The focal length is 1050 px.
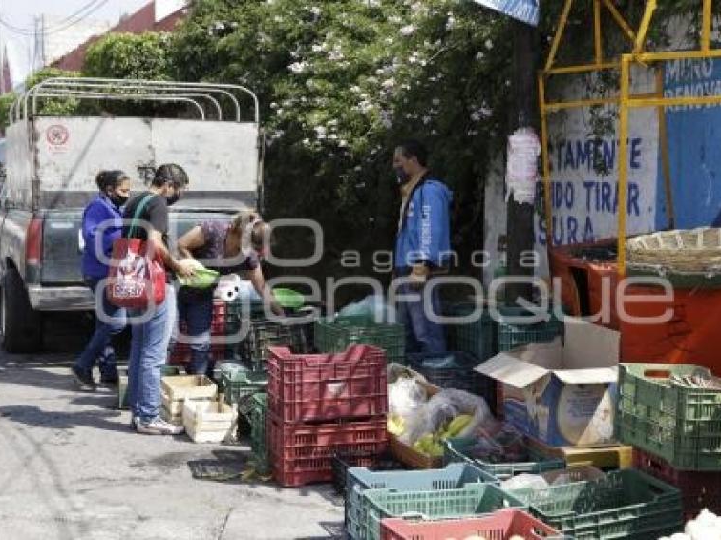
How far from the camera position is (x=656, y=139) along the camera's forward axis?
7913mm

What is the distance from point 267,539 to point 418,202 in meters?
3.14

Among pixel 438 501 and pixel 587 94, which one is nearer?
pixel 438 501

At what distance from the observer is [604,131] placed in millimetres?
8594

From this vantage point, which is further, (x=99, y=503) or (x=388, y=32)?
(x=388, y=32)

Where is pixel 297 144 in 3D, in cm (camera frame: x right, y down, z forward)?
(-81, -161, 1351)

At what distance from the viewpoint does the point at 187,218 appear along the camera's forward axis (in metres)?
9.84

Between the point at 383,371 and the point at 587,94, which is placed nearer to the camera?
the point at 383,371

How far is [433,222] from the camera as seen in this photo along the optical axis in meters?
7.69

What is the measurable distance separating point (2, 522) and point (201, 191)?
17.9 ft

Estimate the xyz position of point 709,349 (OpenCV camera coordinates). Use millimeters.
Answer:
(1962, 449, 5930)

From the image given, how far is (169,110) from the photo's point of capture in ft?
61.9

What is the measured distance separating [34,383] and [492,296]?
412cm

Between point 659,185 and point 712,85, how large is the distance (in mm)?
942

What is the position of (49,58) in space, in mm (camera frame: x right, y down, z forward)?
(-12552, -8528, 42583)

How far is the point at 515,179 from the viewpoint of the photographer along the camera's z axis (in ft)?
26.4

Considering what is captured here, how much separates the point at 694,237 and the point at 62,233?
5543mm

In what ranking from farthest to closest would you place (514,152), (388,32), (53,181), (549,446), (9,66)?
(9,66) > (388,32) > (53,181) > (514,152) > (549,446)

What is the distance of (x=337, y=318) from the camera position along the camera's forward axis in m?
8.05

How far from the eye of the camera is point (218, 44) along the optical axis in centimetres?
1613

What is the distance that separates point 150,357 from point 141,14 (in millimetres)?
18872

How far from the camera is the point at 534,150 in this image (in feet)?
26.2

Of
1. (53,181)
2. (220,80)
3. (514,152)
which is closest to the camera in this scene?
(514,152)
